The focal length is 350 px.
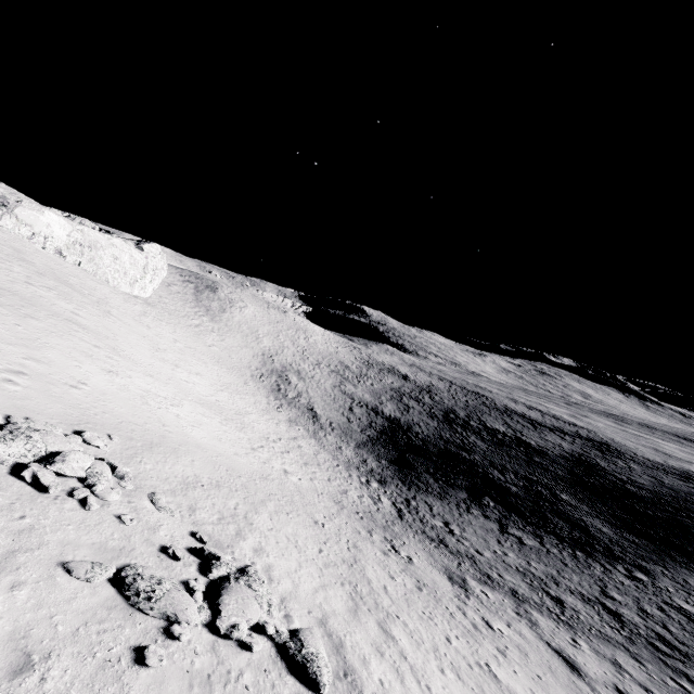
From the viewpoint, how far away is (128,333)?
3173cm

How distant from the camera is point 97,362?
2073cm

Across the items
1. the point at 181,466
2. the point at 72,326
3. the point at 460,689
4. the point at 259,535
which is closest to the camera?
the point at 460,689

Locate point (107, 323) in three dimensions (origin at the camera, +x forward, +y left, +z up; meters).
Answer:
(29.45, 20.30, 1.98)

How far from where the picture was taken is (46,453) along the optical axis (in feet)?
36.5

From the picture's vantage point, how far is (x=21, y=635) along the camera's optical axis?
608 centimetres

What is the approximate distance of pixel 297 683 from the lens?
8305 millimetres

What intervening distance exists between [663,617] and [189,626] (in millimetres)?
30285

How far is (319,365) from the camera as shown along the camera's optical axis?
70.2 metres

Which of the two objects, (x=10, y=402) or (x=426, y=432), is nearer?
(x=10, y=402)

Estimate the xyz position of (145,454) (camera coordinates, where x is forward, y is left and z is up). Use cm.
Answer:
(1586, 919, -493)

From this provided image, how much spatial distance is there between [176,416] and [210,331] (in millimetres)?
36659

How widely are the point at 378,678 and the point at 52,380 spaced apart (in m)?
17.5

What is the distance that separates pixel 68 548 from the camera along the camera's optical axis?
336 inches

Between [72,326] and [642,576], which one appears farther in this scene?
[642,576]

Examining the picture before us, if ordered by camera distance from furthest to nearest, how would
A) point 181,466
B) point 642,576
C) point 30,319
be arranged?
point 642,576 > point 30,319 > point 181,466

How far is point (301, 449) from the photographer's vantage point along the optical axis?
37344 mm

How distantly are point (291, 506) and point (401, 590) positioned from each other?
26.0ft

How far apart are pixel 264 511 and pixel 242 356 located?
40.9m

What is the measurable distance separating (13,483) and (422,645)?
14.3 m

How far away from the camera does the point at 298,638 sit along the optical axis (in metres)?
9.58

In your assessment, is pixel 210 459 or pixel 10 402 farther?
pixel 210 459

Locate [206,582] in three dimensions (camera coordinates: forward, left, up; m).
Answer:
(10.16, 4.11, -6.91)
